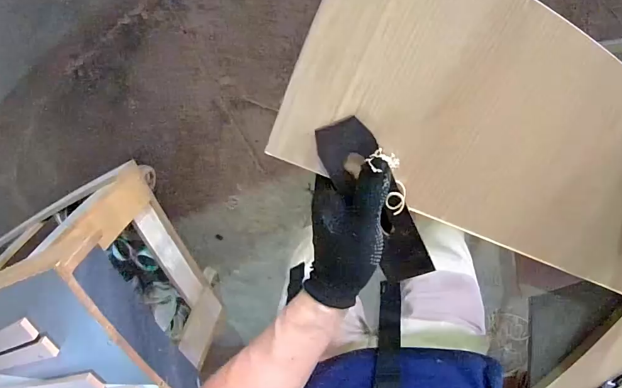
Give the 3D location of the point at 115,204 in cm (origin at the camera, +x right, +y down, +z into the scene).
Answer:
(-55.3, 2.6, 99.6)

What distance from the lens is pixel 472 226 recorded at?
34.4 cm

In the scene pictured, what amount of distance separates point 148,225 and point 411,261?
0.959 m

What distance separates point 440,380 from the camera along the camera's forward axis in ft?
1.478

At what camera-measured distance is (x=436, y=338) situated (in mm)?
504

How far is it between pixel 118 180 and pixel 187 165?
0.332 metres

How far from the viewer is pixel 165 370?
59.8 cm

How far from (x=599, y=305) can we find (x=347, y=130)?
39.4cm

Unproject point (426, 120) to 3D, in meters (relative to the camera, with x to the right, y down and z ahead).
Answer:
(0.094, -0.061, 0.306)

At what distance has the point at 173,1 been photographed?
1.039m

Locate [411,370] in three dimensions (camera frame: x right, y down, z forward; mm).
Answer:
(127, 234, 460)

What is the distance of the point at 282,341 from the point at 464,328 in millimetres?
322

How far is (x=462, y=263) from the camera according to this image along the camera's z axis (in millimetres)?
631

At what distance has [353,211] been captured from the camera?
0.329 metres

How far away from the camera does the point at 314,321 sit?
0.345m

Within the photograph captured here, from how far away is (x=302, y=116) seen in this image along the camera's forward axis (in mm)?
315
